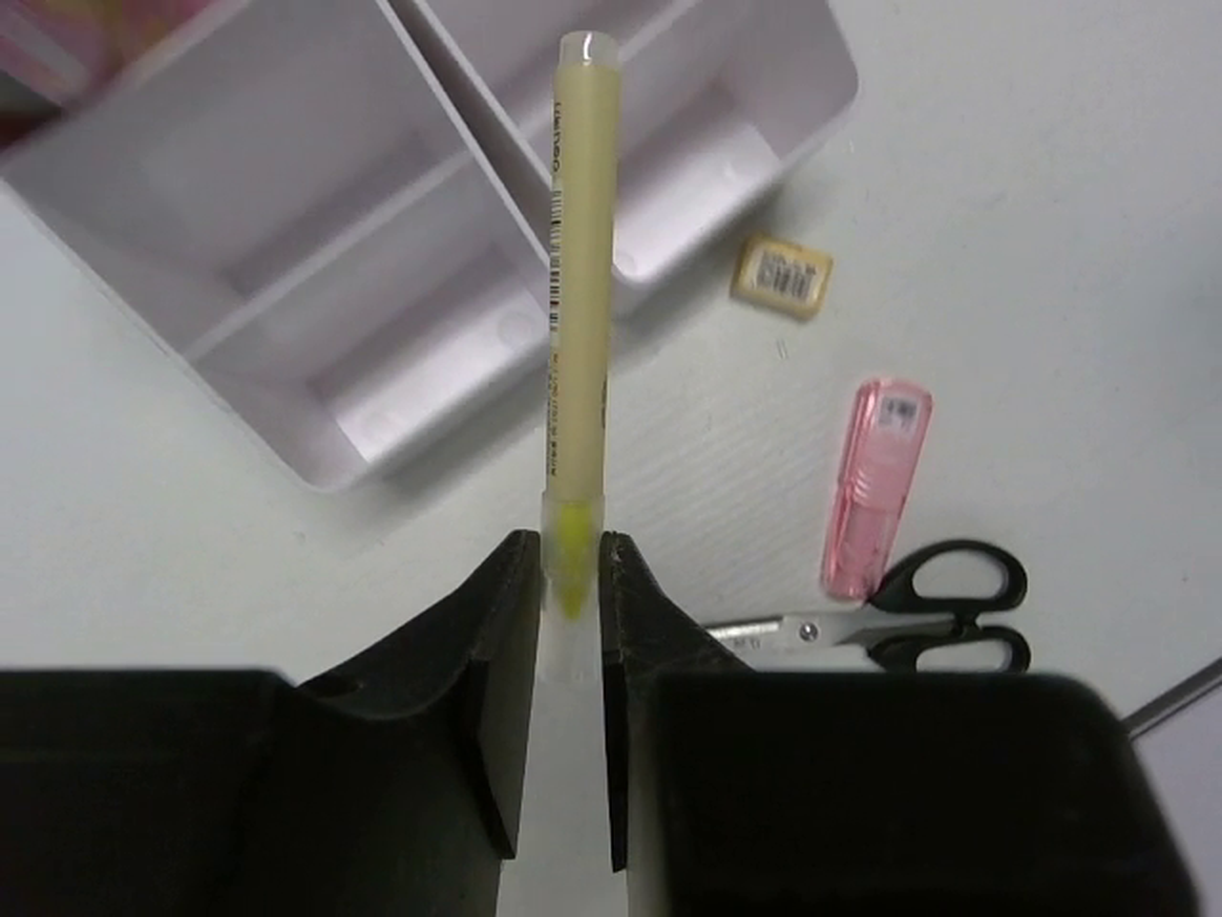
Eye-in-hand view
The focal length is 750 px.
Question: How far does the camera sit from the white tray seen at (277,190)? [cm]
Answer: Close to 24.5 centimetres.

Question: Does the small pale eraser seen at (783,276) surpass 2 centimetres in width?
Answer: yes

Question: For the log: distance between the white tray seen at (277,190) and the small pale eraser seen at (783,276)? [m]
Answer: Approximately 0.178 metres.

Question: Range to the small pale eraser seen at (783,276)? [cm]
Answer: Depth: 27.7 centimetres.

